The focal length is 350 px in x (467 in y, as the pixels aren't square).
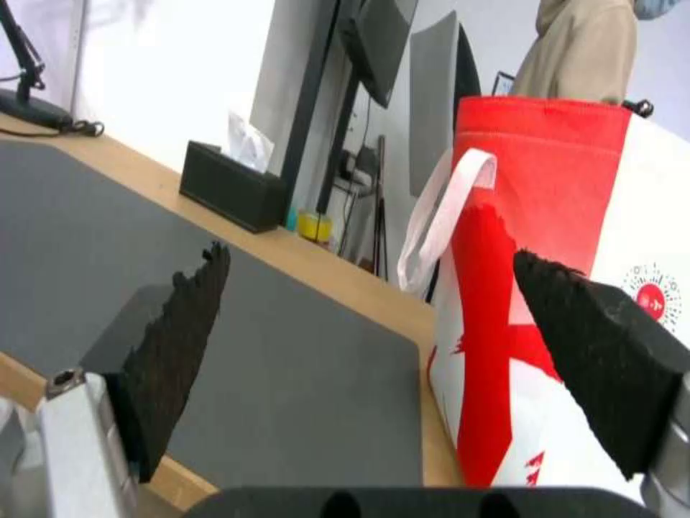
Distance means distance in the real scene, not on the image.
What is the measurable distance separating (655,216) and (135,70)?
3.847ft

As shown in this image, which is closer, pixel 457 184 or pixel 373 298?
pixel 457 184

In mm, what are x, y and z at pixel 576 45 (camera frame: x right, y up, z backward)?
(650, 449, -976)

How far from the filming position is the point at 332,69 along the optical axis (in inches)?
51.31

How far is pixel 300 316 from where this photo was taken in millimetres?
539

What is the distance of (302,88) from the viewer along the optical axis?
1054mm

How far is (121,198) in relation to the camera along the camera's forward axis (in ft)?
2.100

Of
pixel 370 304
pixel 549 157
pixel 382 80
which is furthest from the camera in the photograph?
pixel 382 80

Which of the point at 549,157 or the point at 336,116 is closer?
the point at 549,157

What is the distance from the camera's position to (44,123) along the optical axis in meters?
0.881

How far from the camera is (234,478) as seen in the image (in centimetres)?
29.1

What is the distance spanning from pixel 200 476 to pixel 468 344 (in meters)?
0.243

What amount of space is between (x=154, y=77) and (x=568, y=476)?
113.1 centimetres

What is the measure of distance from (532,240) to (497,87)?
9.077 ft

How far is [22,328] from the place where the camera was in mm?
329

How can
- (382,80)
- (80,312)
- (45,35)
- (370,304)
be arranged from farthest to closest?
(382,80), (45,35), (370,304), (80,312)

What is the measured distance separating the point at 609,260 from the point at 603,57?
0.942m

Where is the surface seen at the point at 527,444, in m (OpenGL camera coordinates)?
(0.149, -0.112, -0.285)

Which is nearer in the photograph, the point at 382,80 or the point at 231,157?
the point at 231,157

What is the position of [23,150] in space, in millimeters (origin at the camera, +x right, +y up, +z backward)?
(-596, 155, -661)

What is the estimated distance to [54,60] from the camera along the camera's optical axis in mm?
1030

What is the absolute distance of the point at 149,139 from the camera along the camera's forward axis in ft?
3.390

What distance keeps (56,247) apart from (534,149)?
0.538 meters
